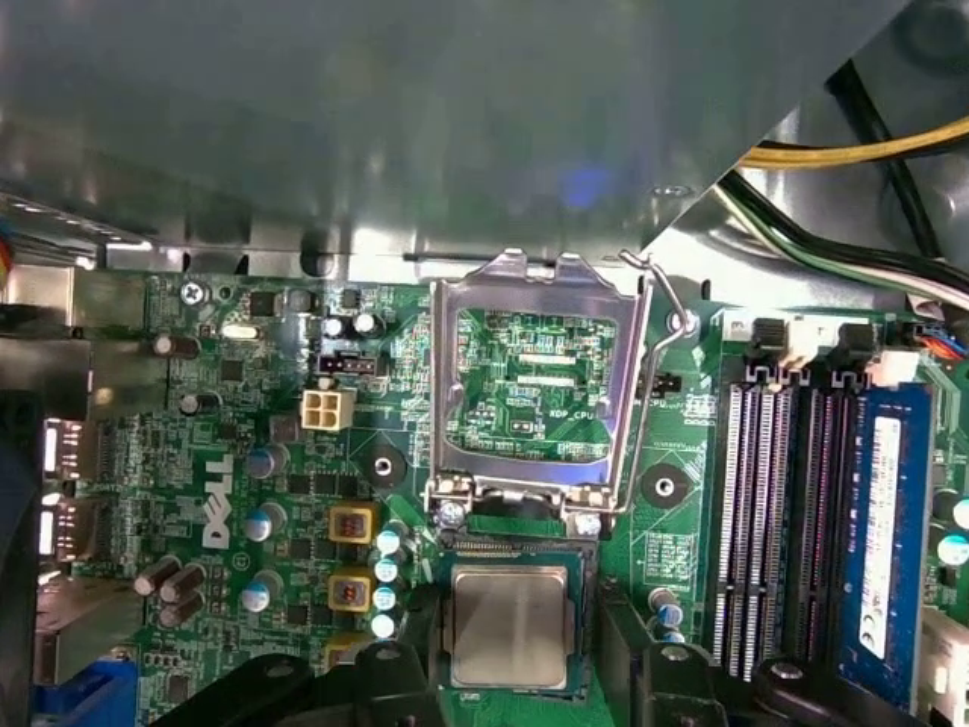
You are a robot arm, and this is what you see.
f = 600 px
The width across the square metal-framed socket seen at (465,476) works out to 2 in.
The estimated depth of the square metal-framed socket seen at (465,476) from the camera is 6 in.
